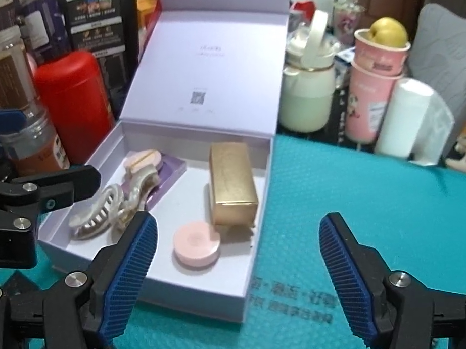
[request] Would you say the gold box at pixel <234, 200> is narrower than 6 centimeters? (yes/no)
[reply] Yes
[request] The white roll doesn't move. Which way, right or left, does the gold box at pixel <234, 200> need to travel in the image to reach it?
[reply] right
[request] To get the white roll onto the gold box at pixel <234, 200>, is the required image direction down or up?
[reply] down
